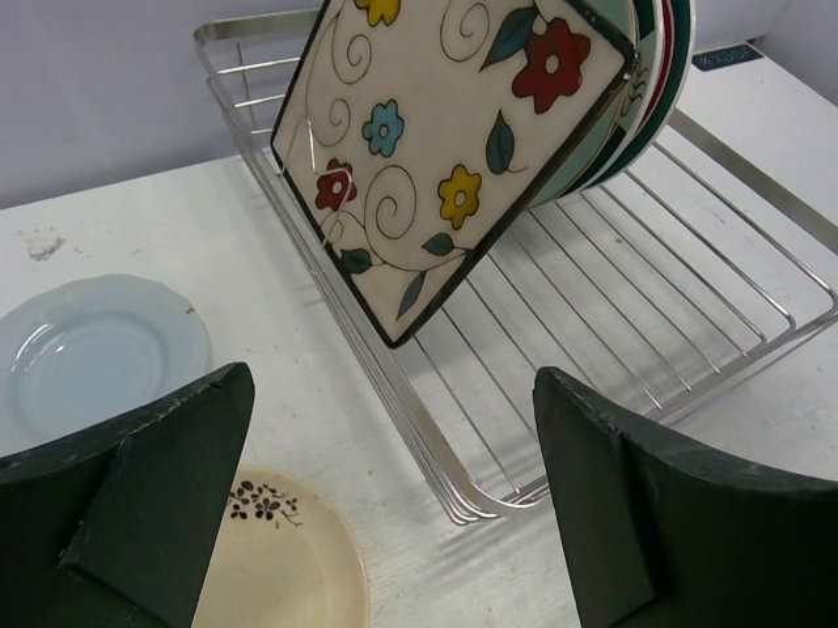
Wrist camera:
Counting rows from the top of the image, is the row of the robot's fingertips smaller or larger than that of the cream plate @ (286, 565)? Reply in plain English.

The row number is smaller for the robot's fingertips.

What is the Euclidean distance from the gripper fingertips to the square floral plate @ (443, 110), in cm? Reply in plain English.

About 19.1 cm from the square floral plate @ (443, 110).

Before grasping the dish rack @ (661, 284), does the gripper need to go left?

No

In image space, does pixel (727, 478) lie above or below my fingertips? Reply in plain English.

Pixel (727, 478) appears below the fingertips in the photo.

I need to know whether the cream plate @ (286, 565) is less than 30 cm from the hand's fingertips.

Yes

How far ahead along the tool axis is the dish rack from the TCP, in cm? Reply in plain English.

It's 21.5 cm.

